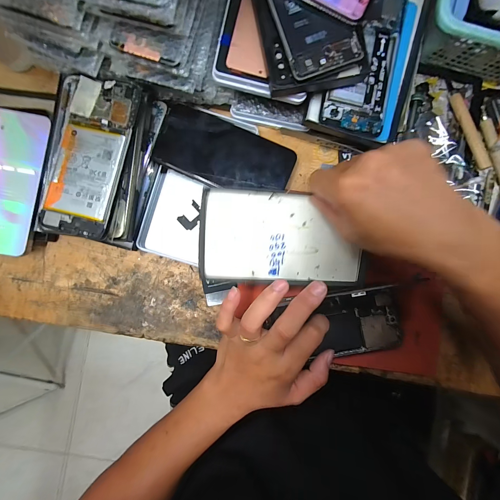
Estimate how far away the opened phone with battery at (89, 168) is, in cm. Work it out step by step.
Edges: (108, 80), (73, 236)
True span ≈ 16.7 cm
Apparent span = √((108 - 73)² + (236 - 80)²) = 160 px
Focal length ≈ 250 px
Depth = focal length × true span / apparent span = 250 × 16.7 / 160 = 26.1 cm
